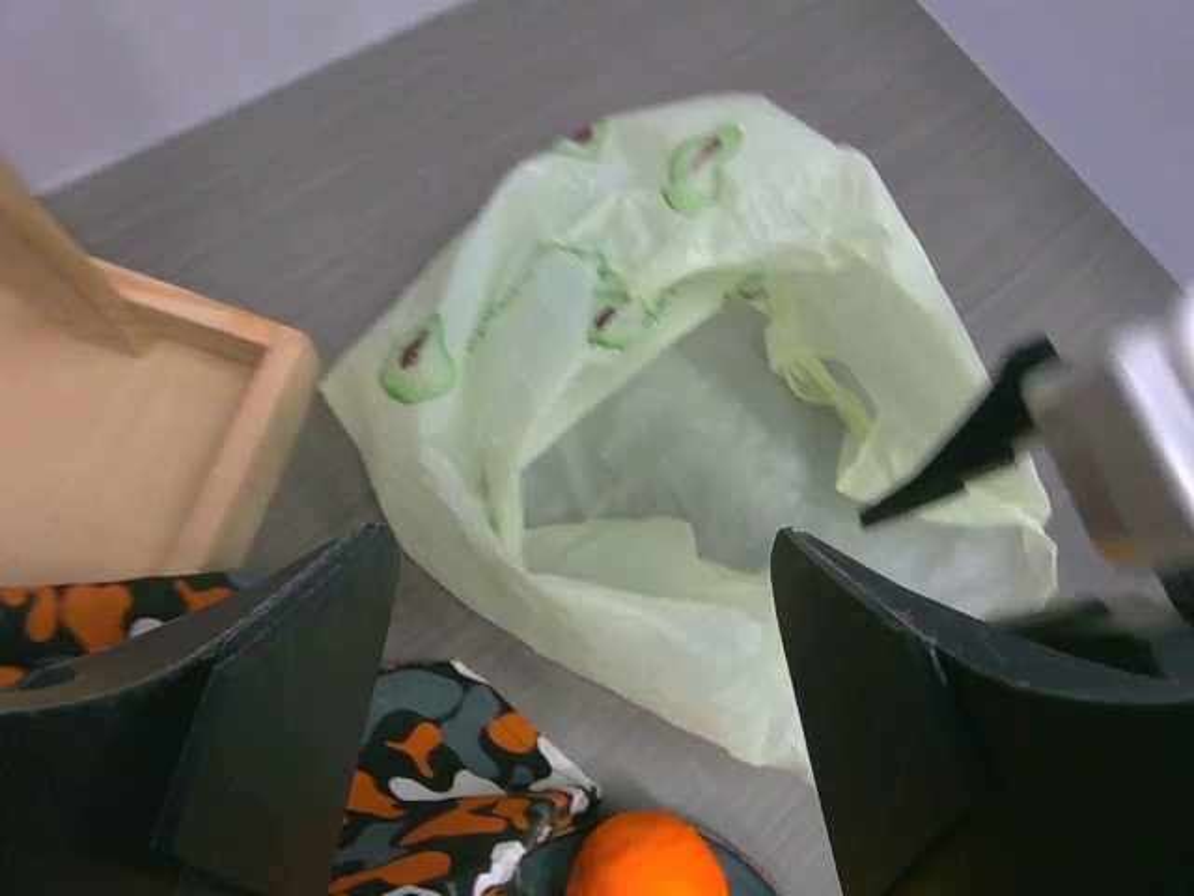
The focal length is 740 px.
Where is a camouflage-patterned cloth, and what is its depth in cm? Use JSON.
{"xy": [458, 783], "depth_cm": 37.1}
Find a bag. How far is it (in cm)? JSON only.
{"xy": [545, 396], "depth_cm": 32.8}
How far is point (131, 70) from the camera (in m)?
0.417
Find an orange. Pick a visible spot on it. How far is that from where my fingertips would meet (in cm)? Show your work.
Where the fingertips would meet: at (582, 542), depth ≈ 14.9 cm
Orange: at (640, 854), depth ≈ 32.9 cm
Forward = object depth − fingertip depth = 32.9 − 14.9 = 18.0 cm
Right of the fingertips ≈ 2.2 cm
Down from the fingertips ≈ 16.3 cm
Distance = √(forward² + right² + down²) = √(18.0² + 2.2² + 16.3²) = 24.4 cm
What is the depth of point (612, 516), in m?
0.444
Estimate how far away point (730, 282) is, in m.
0.391
